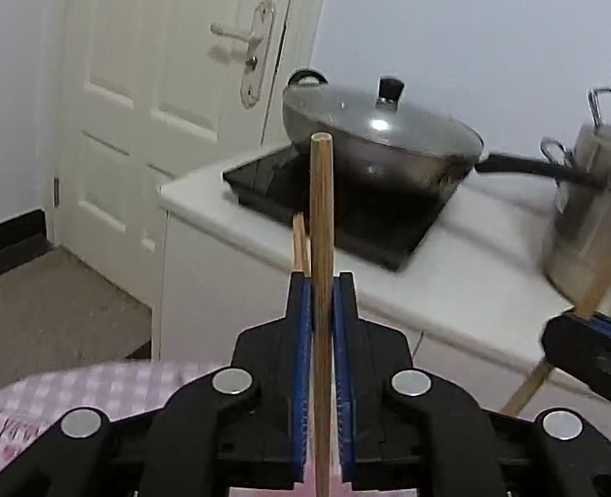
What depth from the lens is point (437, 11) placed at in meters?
0.839

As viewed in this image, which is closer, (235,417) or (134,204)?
(235,417)

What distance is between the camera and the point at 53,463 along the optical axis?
0.062m

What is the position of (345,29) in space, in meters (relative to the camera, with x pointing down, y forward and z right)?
(-0.450, 0.937, 0.082)

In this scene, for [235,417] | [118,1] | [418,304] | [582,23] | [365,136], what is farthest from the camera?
[118,1]

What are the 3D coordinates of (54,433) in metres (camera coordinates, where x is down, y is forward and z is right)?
(0.032, 0.068, -0.041)

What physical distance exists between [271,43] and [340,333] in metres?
1.032

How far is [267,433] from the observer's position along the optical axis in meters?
0.077

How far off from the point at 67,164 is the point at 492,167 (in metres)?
1.446

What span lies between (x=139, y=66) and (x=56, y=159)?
0.573 metres

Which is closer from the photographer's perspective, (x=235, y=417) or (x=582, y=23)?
(x=235, y=417)

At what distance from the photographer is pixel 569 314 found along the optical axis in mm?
140

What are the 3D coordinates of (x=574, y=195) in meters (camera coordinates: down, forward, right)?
(-0.061, 0.596, 0.368)

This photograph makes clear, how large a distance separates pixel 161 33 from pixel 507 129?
2.949 ft

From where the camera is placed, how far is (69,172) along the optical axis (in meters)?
1.549

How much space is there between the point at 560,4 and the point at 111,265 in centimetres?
152.7

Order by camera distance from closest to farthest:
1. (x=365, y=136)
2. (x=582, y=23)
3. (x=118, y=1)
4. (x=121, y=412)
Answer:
1. (x=121, y=412)
2. (x=365, y=136)
3. (x=582, y=23)
4. (x=118, y=1)

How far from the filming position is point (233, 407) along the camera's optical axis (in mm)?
80

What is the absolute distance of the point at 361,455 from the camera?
7.1 centimetres

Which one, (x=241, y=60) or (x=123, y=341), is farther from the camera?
(x=123, y=341)

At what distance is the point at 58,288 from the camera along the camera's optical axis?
1.537m

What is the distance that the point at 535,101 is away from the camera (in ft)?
2.696

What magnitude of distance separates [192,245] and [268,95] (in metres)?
0.540
